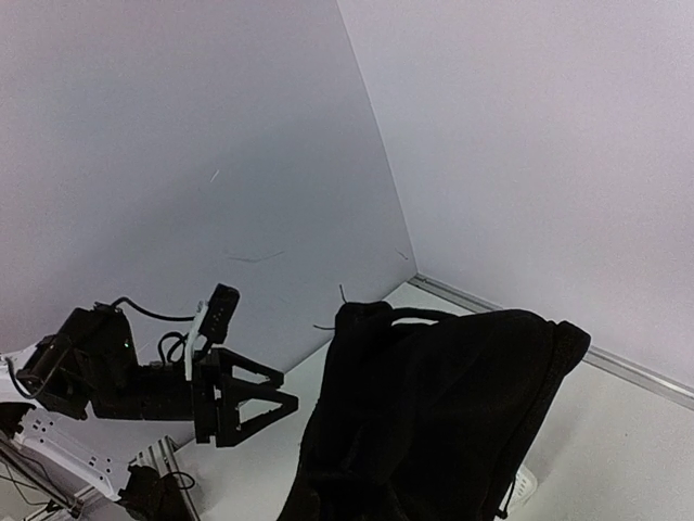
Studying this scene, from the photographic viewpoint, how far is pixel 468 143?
625 millimetres

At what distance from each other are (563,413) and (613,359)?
160 millimetres

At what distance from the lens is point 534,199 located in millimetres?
569

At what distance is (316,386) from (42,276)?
57.3 centimetres

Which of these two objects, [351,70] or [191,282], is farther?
[351,70]

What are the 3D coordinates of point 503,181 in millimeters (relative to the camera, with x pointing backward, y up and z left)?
(-605, 140, -289)

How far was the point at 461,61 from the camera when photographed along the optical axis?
1.750ft

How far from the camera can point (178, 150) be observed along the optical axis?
1.912ft

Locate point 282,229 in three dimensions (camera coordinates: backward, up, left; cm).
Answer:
(-73.6, 6.3, 11.4)

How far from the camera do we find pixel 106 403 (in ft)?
0.957

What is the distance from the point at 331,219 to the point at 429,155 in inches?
9.77

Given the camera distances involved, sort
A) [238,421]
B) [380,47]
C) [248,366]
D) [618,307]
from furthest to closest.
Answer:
[380,47] > [618,307] > [248,366] > [238,421]

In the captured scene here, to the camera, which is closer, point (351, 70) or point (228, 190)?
point (228, 190)

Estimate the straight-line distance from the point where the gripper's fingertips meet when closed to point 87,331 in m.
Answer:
0.279

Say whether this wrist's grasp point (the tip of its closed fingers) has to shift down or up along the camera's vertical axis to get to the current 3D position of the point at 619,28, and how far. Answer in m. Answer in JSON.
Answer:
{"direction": "up", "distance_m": 0.337}

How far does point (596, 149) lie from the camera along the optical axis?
42.7 centimetres

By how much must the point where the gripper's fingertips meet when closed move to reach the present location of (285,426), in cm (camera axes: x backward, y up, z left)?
(-59.0, -27.5, 10.8)

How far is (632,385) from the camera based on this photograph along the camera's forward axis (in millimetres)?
479

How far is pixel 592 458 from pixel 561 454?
0.053m

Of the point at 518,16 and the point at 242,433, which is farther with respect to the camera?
the point at 518,16

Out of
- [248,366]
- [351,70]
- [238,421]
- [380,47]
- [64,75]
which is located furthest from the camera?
[351,70]

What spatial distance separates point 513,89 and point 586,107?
0.397ft

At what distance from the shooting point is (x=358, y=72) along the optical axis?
2.421ft

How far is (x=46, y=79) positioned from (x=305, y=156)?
51.2 centimetres

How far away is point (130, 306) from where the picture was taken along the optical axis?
1.965ft

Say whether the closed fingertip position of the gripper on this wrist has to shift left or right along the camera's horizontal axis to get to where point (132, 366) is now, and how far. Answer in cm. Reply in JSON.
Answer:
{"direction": "left", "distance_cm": 19.0}

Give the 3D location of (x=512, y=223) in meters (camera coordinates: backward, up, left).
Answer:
(-0.638, 0.071, -0.319)
